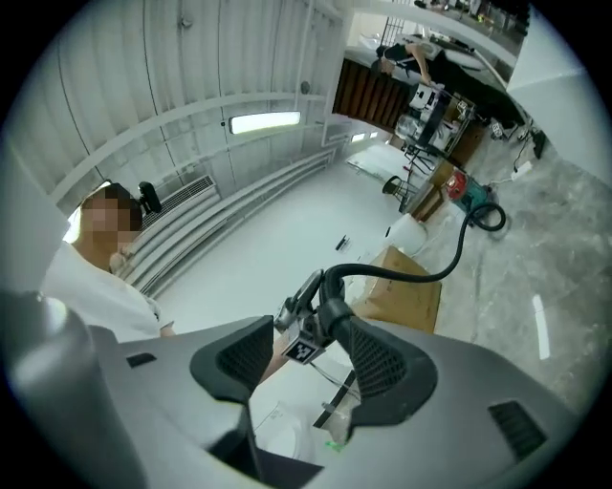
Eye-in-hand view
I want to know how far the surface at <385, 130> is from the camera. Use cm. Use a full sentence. The surface at <385, 130> lies at roughly 312.2 cm from the camera.
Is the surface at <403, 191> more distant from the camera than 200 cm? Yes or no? Yes
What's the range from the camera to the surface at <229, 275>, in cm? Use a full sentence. The z-distance from the camera to the surface at <229, 275> is 173.4 cm.
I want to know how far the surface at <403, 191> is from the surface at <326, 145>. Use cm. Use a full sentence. The direct distance between the surface at <403, 191> and the surface at <326, 145> works out to 234.4 cm.
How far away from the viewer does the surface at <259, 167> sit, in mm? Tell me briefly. The depth of the surface at <259, 167> is 2246 mm.
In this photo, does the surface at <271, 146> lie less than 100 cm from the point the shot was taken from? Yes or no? No
